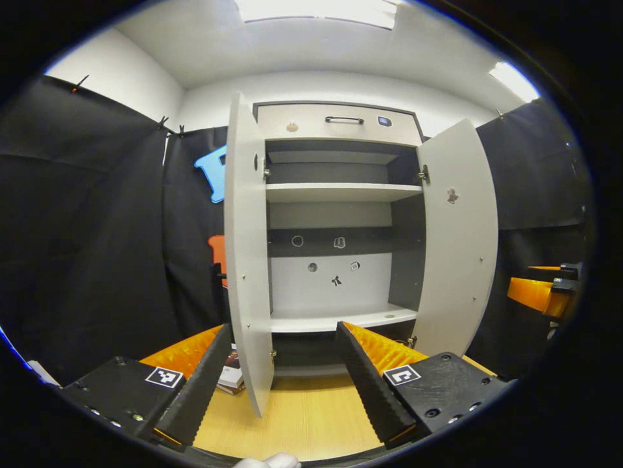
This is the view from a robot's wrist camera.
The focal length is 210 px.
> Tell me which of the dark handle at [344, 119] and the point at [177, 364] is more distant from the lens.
The dark handle at [344, 119]
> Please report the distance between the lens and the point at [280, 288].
About 68.2 cm
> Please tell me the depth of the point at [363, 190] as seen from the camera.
About 48.2 cm
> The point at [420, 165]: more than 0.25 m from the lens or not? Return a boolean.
True
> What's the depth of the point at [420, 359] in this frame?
About 8.6 cm
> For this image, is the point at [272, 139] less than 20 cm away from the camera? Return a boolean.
False
